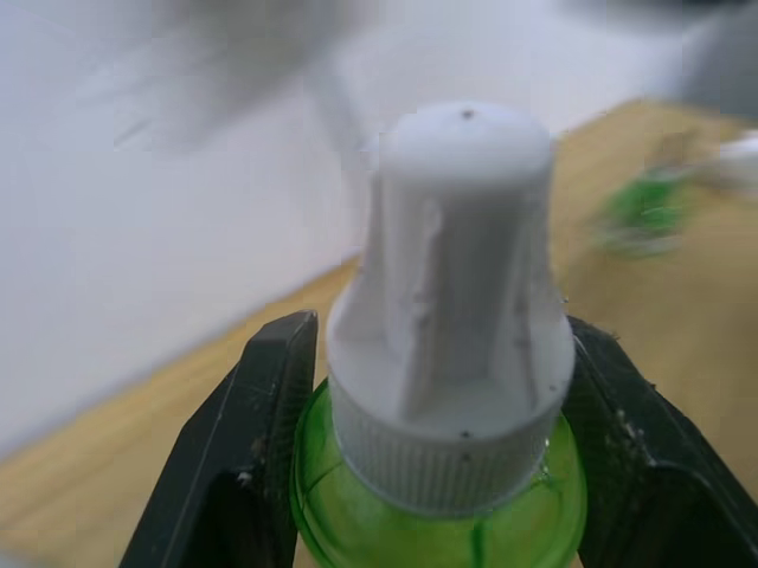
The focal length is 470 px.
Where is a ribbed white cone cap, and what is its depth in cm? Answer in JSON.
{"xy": [443, 425], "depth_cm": 5.5}
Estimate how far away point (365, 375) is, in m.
0.059
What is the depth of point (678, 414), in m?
0.064
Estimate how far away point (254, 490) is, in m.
0.057
